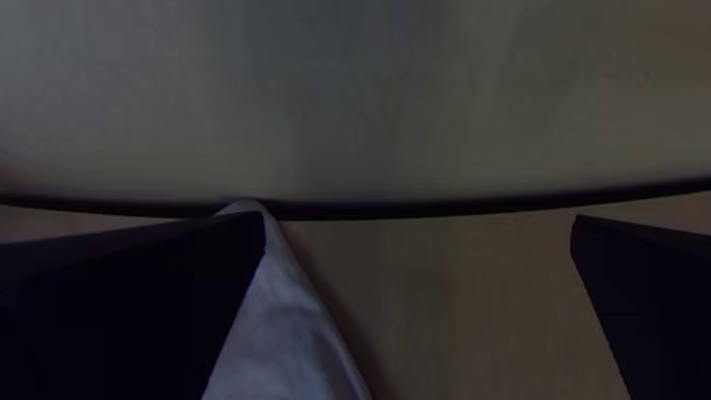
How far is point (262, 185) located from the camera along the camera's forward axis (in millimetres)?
320

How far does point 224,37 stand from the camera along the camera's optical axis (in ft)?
0.623

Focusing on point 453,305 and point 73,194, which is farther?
point 73,194

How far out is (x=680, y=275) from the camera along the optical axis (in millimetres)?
64

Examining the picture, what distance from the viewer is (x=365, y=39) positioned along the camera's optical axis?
0.598 ft

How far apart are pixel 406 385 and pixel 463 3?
0.202m

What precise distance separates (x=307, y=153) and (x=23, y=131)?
23.0cm

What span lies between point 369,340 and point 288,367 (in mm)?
51

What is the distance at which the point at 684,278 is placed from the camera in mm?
63

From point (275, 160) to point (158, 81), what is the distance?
86 millimetres

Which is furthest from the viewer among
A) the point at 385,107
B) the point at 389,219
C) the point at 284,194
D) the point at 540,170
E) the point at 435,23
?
the point at 284,194

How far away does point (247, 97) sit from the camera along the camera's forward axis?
23.0cm

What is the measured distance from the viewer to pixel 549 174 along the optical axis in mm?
268

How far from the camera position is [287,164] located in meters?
0.289

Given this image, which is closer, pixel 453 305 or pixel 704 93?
pixel 704 93

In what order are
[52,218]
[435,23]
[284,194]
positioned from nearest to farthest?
[435,23], [284,194], [52,218]

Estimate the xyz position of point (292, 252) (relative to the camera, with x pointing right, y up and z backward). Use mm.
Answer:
(-40, -34, -308)

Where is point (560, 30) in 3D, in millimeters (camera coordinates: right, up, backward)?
(77, 62, -164)

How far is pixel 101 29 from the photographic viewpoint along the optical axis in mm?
192

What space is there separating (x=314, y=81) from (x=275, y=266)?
0.444ft

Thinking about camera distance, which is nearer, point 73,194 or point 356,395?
point 356,395

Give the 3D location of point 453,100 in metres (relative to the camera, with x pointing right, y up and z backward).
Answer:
(0.044, 0.044, -0.212)

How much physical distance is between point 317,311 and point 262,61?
152mm
